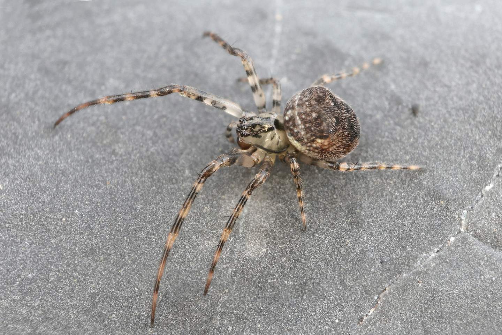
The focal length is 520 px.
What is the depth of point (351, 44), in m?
0.039
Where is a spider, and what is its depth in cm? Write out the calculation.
Pixel: (265, 139)
Edge pixels: (54, 124), (378, 61)
Size in the image = sqrt((378 - 54)^2 + (124 - 61)^2) = 330 px
Physical size: about 2.0 cm
Distance = focal length * physical size / size in the image = 520 * 2.0 / 330 = 3.2 cm
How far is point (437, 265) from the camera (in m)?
0.030
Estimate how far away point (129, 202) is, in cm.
3.2
